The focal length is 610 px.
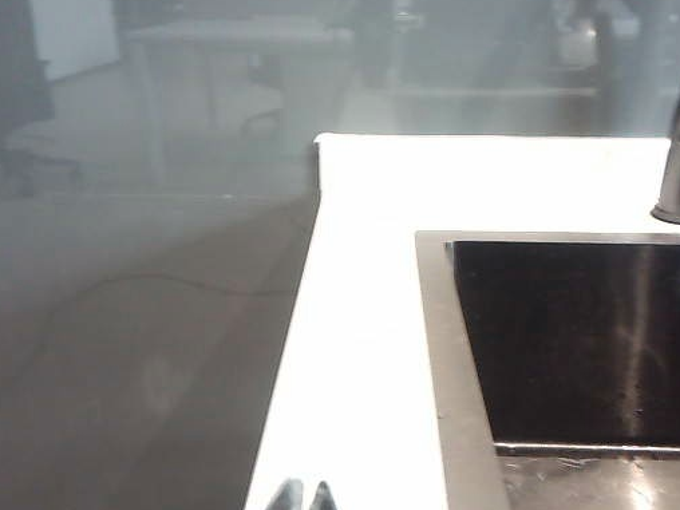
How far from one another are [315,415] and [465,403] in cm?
7.3

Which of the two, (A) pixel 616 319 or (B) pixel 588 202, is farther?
(B) pixel 588 202

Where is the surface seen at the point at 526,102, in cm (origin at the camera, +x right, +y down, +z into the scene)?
(18.3, -14.9, 59.0)

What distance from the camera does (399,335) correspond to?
359 millimetres

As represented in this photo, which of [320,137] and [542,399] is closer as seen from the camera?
[542,399]

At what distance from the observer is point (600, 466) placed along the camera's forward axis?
532 mm

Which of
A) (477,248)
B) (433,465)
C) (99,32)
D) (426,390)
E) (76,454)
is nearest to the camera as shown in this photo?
(433,465)

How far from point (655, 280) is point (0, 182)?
0.621m

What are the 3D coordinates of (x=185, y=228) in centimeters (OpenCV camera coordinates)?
(-16.1, -2.8, 64.3)

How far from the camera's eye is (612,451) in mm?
545

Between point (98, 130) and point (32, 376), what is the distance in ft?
0.993

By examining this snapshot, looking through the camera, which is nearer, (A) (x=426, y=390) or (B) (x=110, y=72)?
(A) (x=426, y=390)

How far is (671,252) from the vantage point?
480 millimetres

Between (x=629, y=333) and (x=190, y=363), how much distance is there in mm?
463

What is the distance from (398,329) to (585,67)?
36.6cm

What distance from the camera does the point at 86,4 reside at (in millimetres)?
566

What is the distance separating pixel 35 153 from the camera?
61.8 centimetres

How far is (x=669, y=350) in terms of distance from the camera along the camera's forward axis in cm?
51.0

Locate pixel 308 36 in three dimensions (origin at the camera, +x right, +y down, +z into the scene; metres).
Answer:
(-0.029, -0.204, 0.574)

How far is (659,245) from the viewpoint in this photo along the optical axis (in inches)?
18.87

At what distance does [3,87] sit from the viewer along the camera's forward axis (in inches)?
23.43

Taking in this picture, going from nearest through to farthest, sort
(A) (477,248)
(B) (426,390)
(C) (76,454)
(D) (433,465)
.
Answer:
(D) (433,465)
(B) (426,390)
(A) (477,248)
(C) (76,454)
